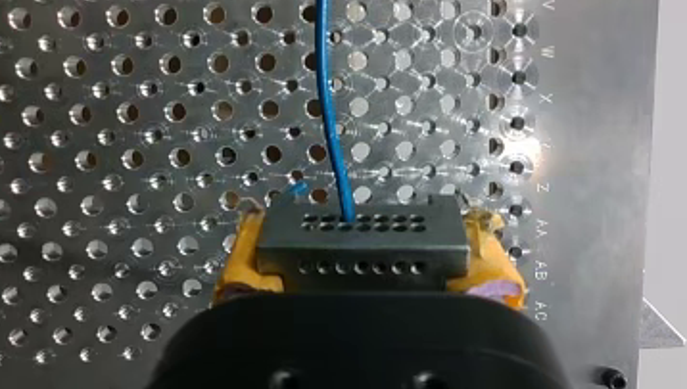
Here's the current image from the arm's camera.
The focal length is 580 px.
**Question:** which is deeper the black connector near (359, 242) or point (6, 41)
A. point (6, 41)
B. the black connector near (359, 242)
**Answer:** A

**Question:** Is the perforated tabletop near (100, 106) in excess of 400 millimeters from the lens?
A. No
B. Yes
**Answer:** A

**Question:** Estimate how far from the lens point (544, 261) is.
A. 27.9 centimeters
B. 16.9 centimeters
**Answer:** A

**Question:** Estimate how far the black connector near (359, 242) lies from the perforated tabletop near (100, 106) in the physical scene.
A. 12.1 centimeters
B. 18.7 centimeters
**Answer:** B

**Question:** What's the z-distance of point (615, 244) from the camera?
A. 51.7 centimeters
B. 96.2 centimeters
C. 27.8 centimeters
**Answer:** C

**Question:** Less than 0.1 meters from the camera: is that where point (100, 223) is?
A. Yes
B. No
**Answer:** B

